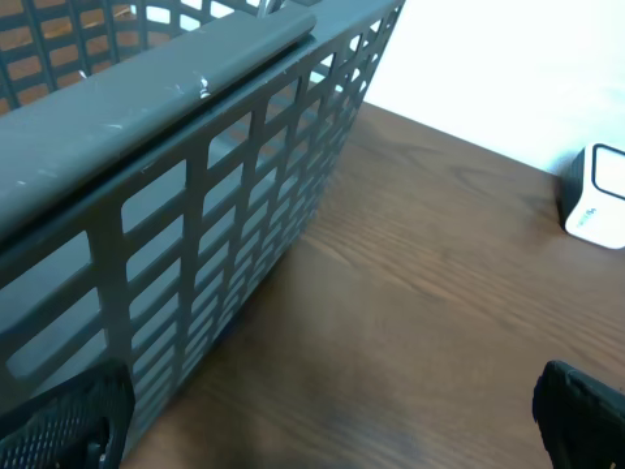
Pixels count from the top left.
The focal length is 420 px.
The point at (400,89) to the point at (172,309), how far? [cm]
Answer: 55.3 cm or so.
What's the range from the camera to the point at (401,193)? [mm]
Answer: It's roughly 523 mm from the lens.
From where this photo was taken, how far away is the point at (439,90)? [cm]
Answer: Roughly 62.3 cm.
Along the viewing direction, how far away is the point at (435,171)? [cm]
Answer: The point at (435,171) sits about 57.2 cm away.
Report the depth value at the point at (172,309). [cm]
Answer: 19.3 cm or so.
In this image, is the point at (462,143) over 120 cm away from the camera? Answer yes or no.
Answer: no
